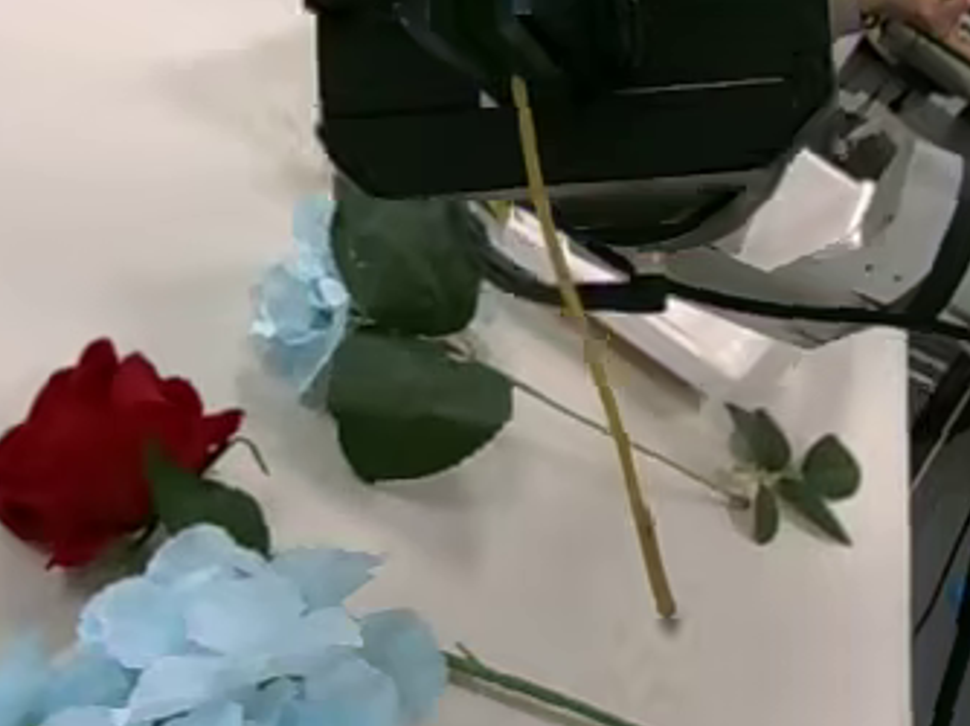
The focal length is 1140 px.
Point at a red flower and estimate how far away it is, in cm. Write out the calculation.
Pixel: (91, 451)
Opposite edges: (36, 396), (150, 495)
Span in pixels = √((150 − 36)² + (495 − 396)²) = 151 px
Physical span ≈ 5.7 cm
Depth = focal length × physical span / span in pixels = 1140 × 5.7 / 151 = 43.0 cm
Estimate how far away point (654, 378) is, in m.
0.756
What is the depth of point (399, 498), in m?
0.549
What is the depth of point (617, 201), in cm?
29.6
